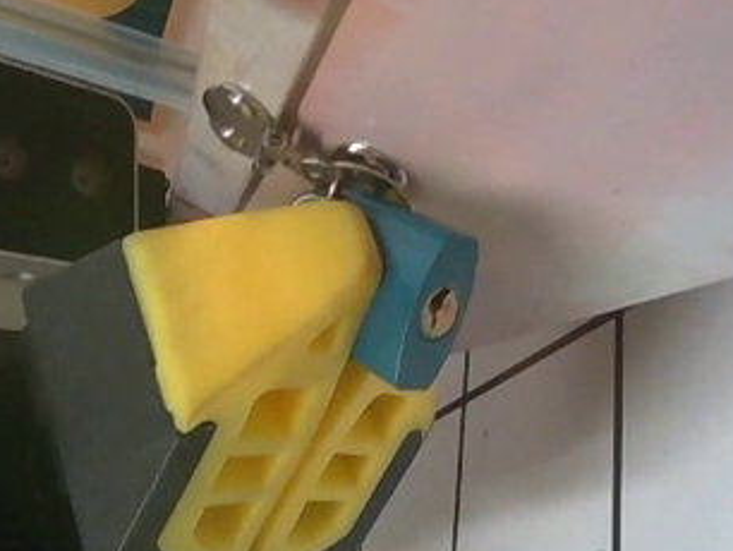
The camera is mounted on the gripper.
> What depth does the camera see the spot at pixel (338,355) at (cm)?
14.5 centimeters
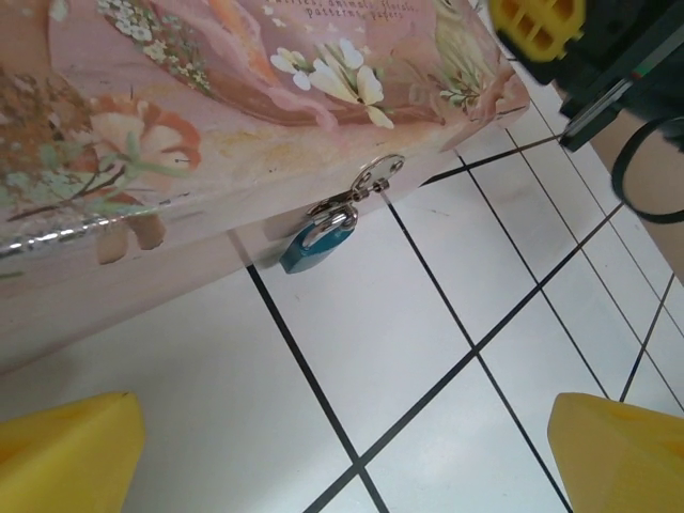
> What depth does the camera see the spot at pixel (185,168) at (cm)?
7.7 centimeters
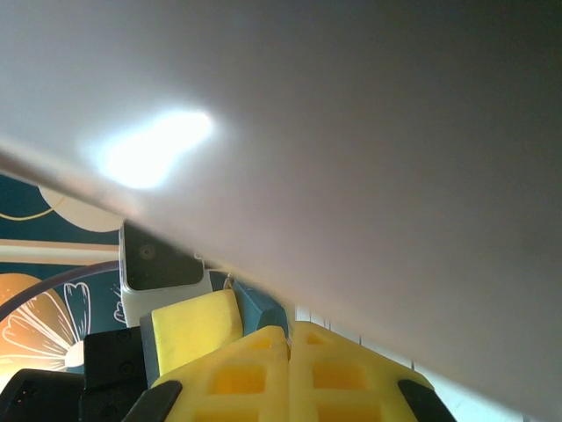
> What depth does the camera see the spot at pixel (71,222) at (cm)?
68.6 centimeters
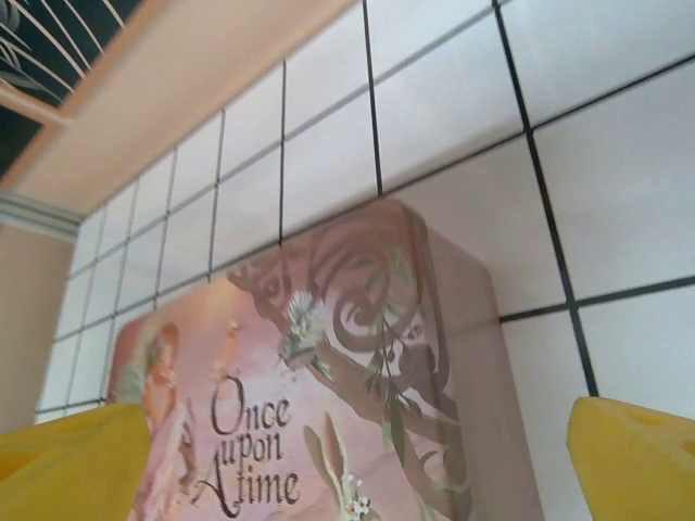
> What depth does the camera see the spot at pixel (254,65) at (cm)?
46.2 centimeters
